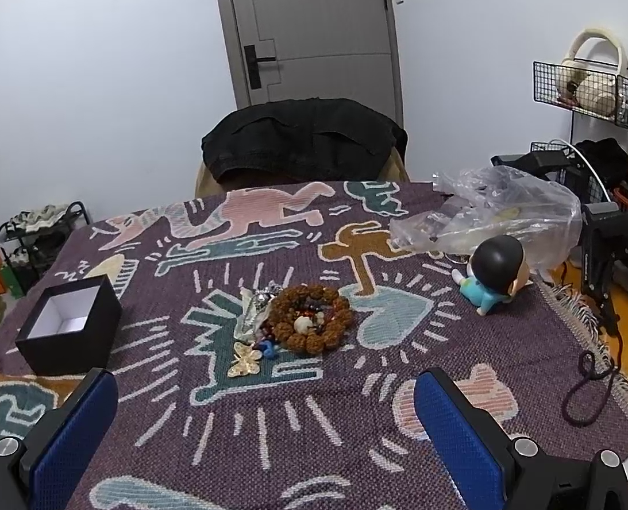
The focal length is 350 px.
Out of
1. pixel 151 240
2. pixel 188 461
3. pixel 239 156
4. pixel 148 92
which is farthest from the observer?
pixel 148 92

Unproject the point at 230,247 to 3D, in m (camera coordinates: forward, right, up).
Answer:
(0.544, -0.130, 0.012)

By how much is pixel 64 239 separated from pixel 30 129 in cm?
71.9

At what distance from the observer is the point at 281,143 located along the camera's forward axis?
32.68 inches

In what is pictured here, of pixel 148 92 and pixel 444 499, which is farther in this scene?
pixel 148 92

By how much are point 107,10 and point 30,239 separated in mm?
1416

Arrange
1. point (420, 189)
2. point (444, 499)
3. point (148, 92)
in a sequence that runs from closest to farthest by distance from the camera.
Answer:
point (444, 499) < point (420, 189) < point (148, 92)

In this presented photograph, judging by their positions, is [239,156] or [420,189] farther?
[239,156]

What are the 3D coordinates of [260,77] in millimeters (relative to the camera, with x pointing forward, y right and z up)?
(1640, -247, 914)

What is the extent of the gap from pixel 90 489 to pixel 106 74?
1.94m

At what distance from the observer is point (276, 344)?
35.1 cm

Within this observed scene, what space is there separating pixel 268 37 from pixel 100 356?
5.630 feet

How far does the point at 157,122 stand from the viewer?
1.66 m

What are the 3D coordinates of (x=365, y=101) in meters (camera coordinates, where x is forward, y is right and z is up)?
(1.788, 0.296, 0.830)

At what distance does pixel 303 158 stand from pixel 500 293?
0.60 metres

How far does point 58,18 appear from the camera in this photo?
1.22 m

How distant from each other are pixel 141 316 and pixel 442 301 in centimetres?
37.2

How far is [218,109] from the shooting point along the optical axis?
5.546 ft

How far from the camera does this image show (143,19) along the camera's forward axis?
1.36 m

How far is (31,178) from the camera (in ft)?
5.33

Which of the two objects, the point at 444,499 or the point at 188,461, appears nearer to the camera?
the point at 444,499

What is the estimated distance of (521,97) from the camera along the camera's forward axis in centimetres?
85.4

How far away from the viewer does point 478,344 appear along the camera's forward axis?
327mm
